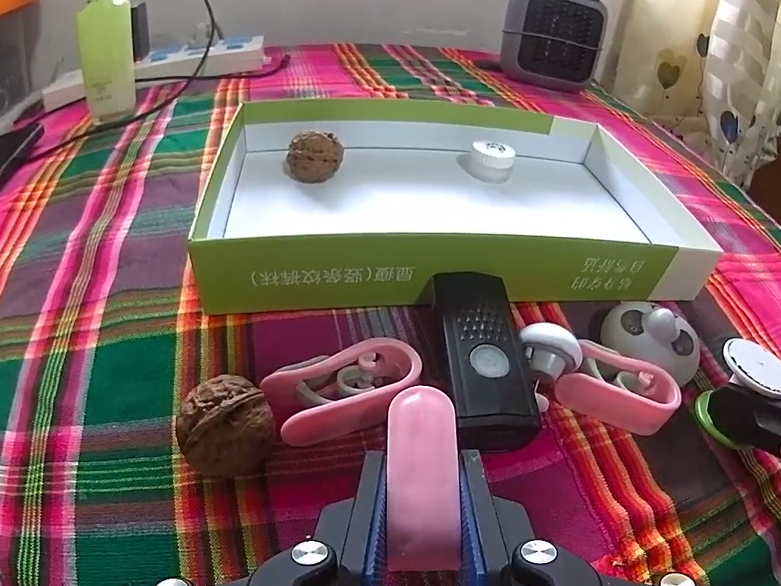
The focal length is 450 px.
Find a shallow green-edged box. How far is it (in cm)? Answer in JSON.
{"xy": [578, 225], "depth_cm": 24.3}
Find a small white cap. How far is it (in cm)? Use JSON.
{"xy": [488, 161], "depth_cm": 24.7}
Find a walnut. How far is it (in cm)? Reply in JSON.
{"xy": [226, 428], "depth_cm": 11.5}
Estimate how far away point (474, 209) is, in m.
0.235
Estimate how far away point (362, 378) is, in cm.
14.2
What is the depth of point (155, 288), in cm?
16.9
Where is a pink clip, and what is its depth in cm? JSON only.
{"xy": [300, 388], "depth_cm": 13.6}
